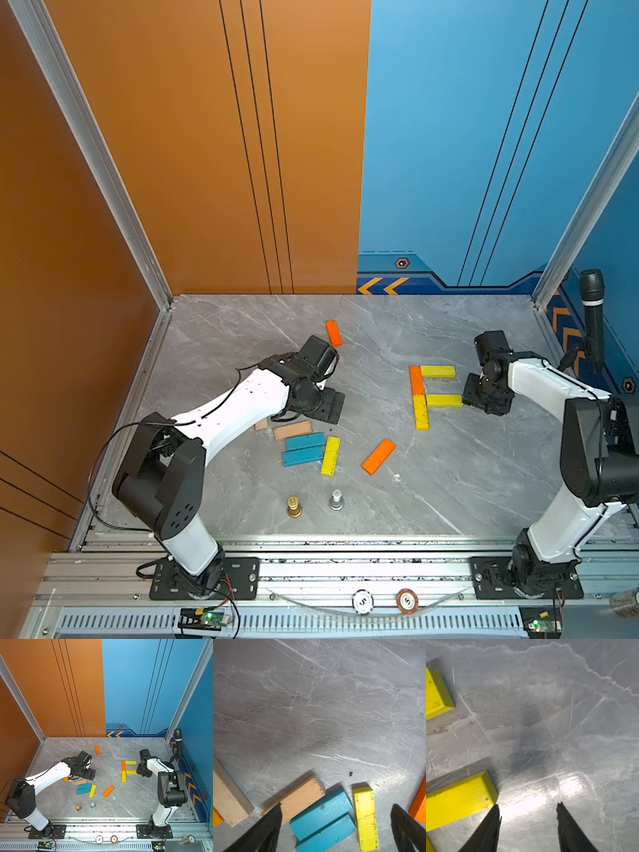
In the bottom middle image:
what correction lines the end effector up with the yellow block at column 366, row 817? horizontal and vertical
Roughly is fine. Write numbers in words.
four centimetres to the right, eight centimetres down

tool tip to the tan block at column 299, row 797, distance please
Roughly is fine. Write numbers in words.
nine centimetres

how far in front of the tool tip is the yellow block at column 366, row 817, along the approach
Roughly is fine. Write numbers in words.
five centimetres

